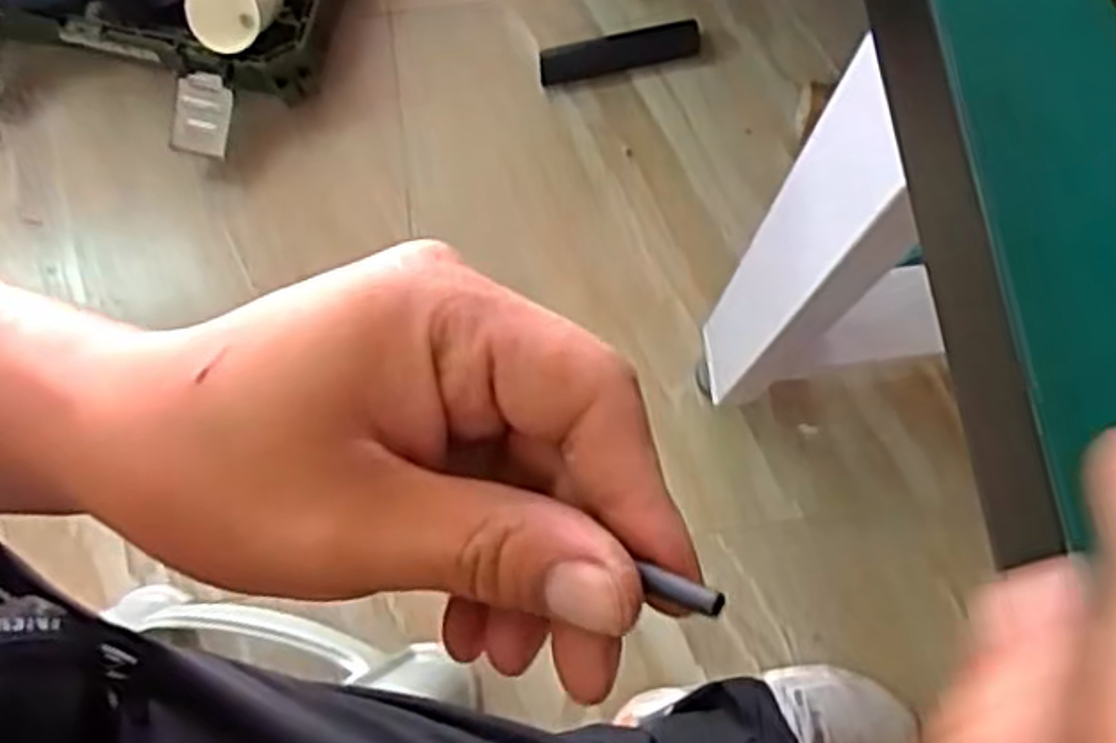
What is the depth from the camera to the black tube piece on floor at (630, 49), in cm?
114.6
